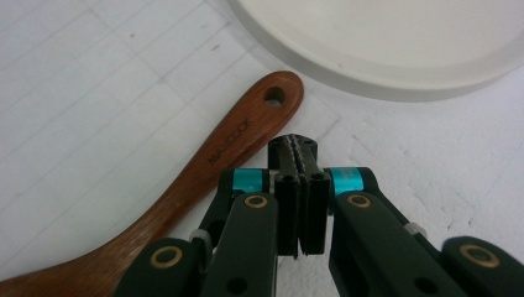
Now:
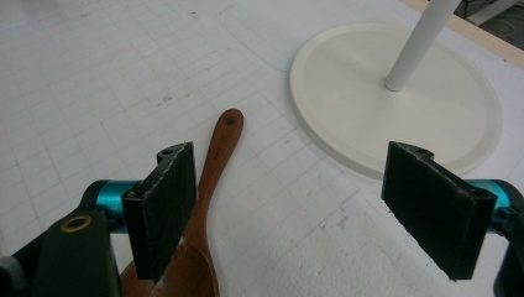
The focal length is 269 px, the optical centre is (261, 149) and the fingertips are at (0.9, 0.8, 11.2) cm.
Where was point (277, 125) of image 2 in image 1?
[197, 20]
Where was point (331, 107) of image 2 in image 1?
out of view
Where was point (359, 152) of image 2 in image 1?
[339, 54]
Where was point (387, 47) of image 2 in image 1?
out of view
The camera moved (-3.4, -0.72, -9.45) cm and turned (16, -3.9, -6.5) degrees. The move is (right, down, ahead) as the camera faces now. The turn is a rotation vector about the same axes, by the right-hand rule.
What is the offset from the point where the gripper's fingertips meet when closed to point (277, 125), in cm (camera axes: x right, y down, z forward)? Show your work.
Same point in image 1: (197, 20)
Lens distortion: small
Corrected for the turn = (197, 20) rotated by (-16, 3.9, 6.5) degrees = (230, 100)
Parallax in x = 230 - 277 = -47 px
Pixels from centre = 230 - 261 = -31 px
Depth = (focal length × move right - pixels from centre × move ahead) / parallax = (269 × (-3.4) - (-31) × (-9.45)) / (-47) = (-914.6 - 292.95) / (-47) = -1207.55 / (-47) = 25.7 cm
Right of the camera = (x - centre x) × depth / focal length = (277 - 261) × 25.7 / 269 = 1.5 cm
Down from the camera = (y - centre y) × depth / focal length = (125 - 149) × 25.7 / 269 = -2.3 cm
From the fingertips = (right, down, depth) - fingertips = (1.5, -2.3, 25.7) - (0.9, 0.8, 11.2) = (0.6, -3.1, 14.5) cm
Is that point where the fingertips would close? no
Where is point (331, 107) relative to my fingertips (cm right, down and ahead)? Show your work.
Same point in image 1: out of view, so can't triangulate
Depth ≈ 24.8 cm
Right of the camera = (x - centre x) × depth / focal length = (331 - 261) × 24.8 / 269 = 6.5 cm
Down from the camera = (y - centre y) × depth / focal length = (107 - 149) × 24.8 / 269 = -3.9 cm
From the fingertips = (right, down, depth) - fingertips = (6.5, -3.9, 24.8) - (0.9, 0.8, 11.2) = (5.6, -4.7, 13.6) cm
Is that point where the fingertips would close? no
